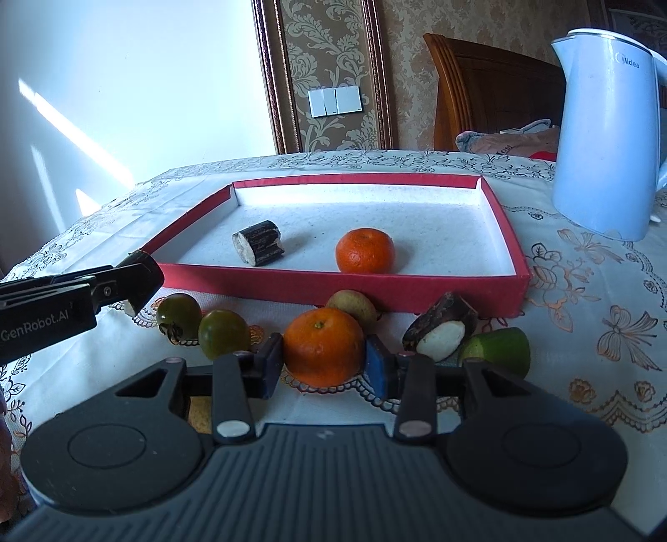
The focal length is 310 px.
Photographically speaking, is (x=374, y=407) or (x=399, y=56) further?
(x=399, y=56)

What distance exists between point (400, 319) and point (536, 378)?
93mm

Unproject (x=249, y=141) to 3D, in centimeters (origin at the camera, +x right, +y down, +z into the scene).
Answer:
(-23.3, -37.8, 89.4)

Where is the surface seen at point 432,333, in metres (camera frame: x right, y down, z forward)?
(0.052, 0.034, 0.141)

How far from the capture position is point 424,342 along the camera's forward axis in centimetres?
14.3

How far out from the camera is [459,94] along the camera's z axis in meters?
0.94

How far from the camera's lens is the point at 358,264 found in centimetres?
20.9

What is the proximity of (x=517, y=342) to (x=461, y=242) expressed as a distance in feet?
0.48

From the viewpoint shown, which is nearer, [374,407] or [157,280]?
[374,407]

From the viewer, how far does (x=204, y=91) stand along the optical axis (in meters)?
0.79

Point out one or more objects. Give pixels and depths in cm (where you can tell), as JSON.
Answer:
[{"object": "orange", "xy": [365, 250], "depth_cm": 21.0}, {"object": "green fruit", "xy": [500, 348], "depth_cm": 12.2}, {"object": "yellowish fruit", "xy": [352, 304]}, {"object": "red tray", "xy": [334, 288], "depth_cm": 19.3}, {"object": "pale blue Midea kettle", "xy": [605, 134]}]

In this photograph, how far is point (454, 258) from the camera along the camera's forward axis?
23.7 cm

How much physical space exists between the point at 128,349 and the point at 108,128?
89.7cm

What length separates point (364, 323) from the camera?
175mm

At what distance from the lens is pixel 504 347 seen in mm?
122

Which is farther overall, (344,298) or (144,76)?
(144,76)

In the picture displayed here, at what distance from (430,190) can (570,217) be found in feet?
0.58

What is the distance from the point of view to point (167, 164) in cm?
86.2
